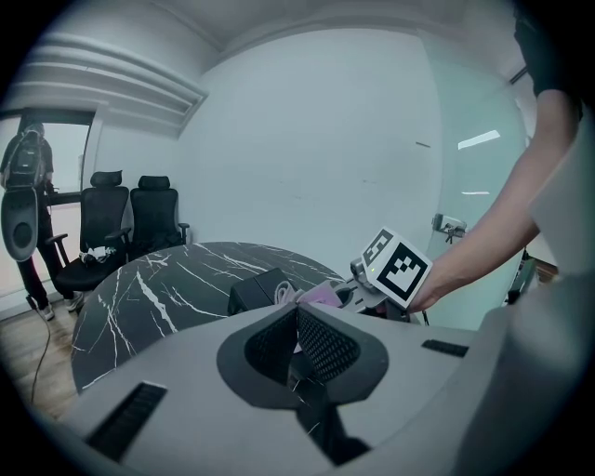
Work out how far the phone seen at (258,290) is from the camera's viewpoint. Use a full sentence.
Answer: The phone seen at (258,290) sits 0.245 metres from the camera.
Work out how far the spot at pixel (291,186) is from the camera's viewpoint. Use a full sentence.
Answer: The spot at pixel (291,186) sits 0.803 metres from the camera.
Work out how far the spot at pixel (317,170) is from the camera's viewpoint. Use a full sentence.
Answer: The spot at pixel (317,170) sits 0.733 metres from the camera.
